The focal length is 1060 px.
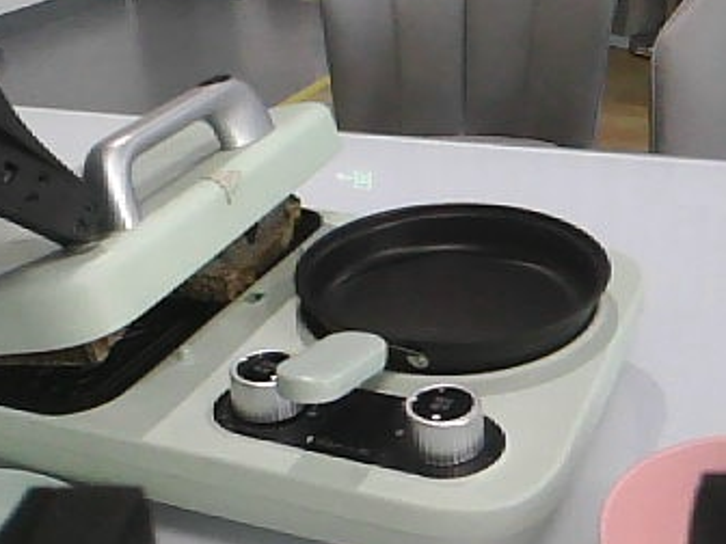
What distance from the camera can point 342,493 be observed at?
42.3 cm

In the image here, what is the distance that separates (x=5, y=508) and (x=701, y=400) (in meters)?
0.356

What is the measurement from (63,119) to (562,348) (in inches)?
28.98

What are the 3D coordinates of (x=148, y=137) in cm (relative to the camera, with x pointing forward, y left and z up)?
(50.0, 10.0, 6.3)

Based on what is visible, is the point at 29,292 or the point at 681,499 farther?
the point at 29,292

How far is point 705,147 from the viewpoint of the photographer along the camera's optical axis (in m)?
1.254

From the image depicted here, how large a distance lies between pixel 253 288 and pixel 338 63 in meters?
1.236

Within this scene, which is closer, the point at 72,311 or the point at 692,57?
the point at 72,311

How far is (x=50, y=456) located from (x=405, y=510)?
180 millimetres

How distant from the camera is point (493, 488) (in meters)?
0.414

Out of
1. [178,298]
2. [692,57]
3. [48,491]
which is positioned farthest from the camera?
[692,57]

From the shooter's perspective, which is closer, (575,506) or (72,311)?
(72,311)

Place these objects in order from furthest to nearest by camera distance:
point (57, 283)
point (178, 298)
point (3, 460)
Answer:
point (178, 298) > point (3, 460) > point (57, 283)

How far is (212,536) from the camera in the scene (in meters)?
0.491

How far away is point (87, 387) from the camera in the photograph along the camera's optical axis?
1.653 feet

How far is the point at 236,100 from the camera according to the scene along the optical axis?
0.564 meters

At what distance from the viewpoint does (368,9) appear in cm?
175.9

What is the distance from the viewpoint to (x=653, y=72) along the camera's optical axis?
1235 millimetres

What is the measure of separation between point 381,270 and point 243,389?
0.162 metres

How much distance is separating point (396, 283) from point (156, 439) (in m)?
0.176

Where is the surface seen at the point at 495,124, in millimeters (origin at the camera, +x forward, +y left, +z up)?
(1858, -233, 260)

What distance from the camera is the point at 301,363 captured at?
43.1cm

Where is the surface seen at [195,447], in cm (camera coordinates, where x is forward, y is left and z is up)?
(45.4, 7.1, -7.5)
